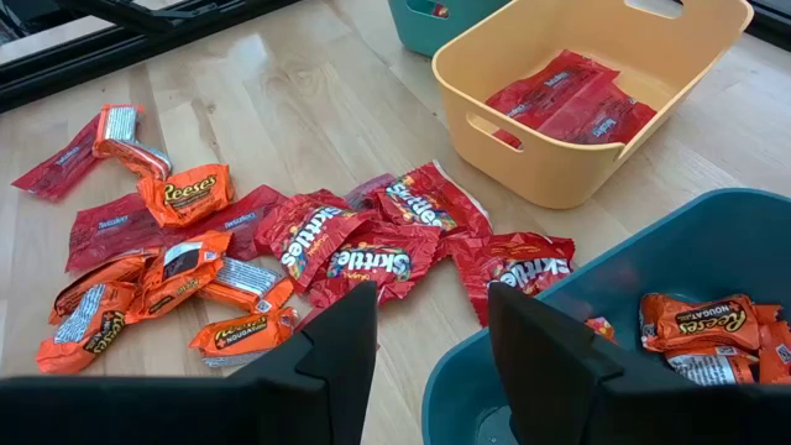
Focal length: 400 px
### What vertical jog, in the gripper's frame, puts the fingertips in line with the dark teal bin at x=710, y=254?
3.5 centimetres down

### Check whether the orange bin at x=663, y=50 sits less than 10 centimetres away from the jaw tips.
Nope

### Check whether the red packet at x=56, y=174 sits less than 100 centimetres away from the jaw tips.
Yep

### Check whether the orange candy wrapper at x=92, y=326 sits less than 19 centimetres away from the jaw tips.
Nope

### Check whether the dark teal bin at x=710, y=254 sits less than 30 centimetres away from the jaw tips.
Yep

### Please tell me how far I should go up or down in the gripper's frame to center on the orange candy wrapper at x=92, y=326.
10.1 centimetres down

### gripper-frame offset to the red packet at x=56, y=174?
33.8 centimetres left, then 3.3 centimetres down, then 27.7 centimetres forward

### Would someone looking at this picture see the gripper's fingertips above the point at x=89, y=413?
Yep

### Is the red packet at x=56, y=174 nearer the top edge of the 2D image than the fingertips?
Yep

